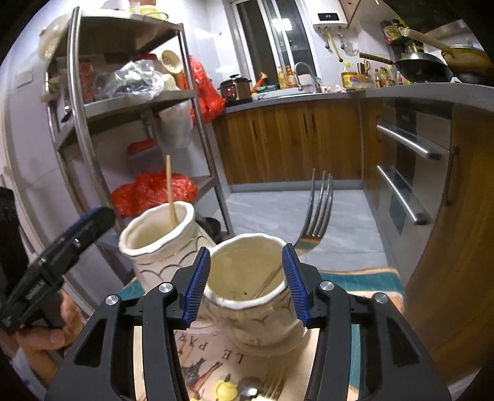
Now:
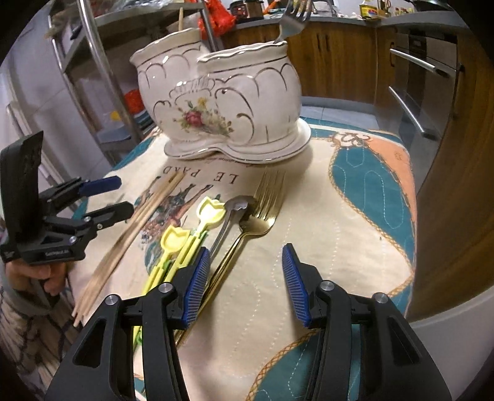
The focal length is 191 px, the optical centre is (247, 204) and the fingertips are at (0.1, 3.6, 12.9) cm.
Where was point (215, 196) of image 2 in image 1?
[226, 375]
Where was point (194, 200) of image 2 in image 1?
[207, 376]
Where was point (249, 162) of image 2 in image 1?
[253, 352]
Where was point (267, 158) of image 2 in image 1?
[270, 354]
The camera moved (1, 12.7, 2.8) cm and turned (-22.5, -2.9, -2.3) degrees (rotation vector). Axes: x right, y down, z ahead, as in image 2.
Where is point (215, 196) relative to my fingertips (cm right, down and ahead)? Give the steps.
In image 1: (226, 375)
Lens distortion: too large to triangulate
Estimated depth ~ 18.1 cm
Right of the camera = (x - centre x) * depth / focal length = (215 - 247) * 18.1 / 191 = -3.0 cm
Down from the camera = (y - centre y) * depth / focal length = (196 - 204) * 18.1 / 191 = -0.8 cm
Offset = (right, down, depth) - fingertips = (-3.0, -0.8, 18.1) - (0.1, 3.6, 12.9) = (-3.1, -4.4, 5.2) cm
Between the fingers? no
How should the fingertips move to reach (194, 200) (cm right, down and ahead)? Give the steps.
In image 1: (207, 376)
Lens distortion: too large to triangulate
Estimated depth ~ 18.3 cm
Right of the camera ~ -5.3 cm
Down from the camera ~ -0.3 cm
Offset = (right, down, depth) - fingertips = (-5.3, -0.3, 18.3) - (0.1, 3.6, 12.9) = (-5.4, -3.9, 5.4) cm
Between the fingers? no
